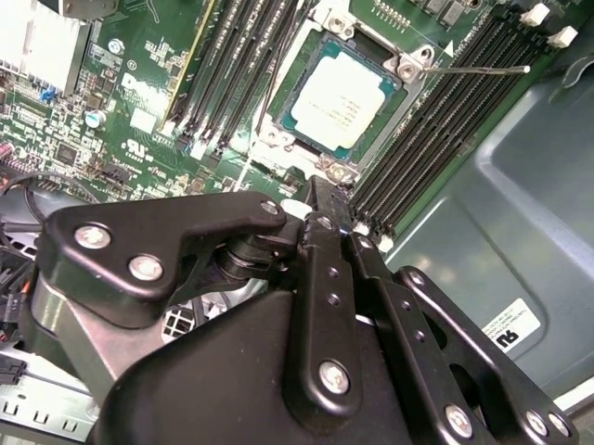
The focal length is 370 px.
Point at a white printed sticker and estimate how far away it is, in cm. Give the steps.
Pixel: (516, 322)
Edges: (501, 313), (523, 340)
Size in the image = sqrt((523 - 501)^2 + (340 - 313)^2) = 35 px
True size ≈ 1.4 cm
Distance = focal length * true size / size in the image = 370 * 1.4 / 35 = 14.8 cm
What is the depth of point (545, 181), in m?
0.18
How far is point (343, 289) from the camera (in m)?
0.09
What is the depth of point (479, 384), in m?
0.10
